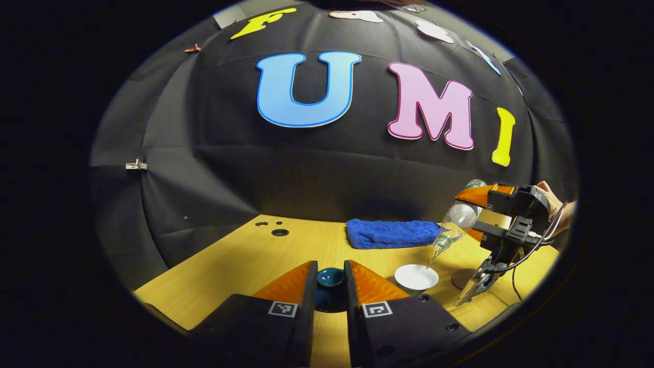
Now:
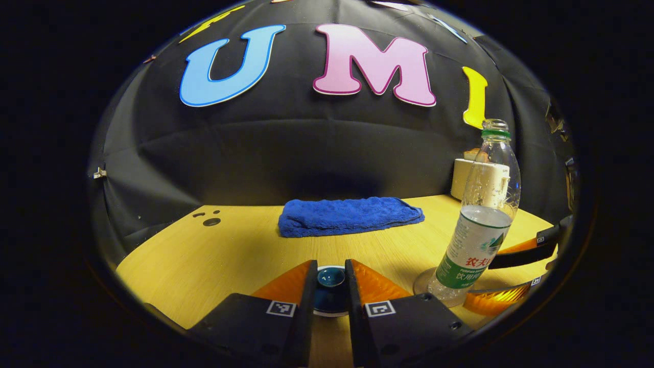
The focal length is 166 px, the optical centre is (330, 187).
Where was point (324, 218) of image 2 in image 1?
[386, 235]
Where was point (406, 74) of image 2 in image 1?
[454, 120]
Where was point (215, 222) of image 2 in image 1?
[282, 232]
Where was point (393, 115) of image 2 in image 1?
[441, 156]
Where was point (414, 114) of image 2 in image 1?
[456, 156]
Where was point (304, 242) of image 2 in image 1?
[373, 253]
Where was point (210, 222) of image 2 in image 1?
[277, 231]
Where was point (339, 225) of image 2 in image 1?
[398, 241]
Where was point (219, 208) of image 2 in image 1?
[280, 219]
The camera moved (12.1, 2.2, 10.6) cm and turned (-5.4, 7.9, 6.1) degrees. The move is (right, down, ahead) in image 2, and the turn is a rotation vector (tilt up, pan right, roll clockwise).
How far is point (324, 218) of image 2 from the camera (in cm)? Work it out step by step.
Match in image 1: (386, 235)
Lens distortion: too large to triangulate
Depth ≈ 35.1 cm
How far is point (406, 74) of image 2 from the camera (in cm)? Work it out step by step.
Match in image 1: (454, 120)
Lens distortion: too large to triangulate
Depth ≈ 30.5 cm
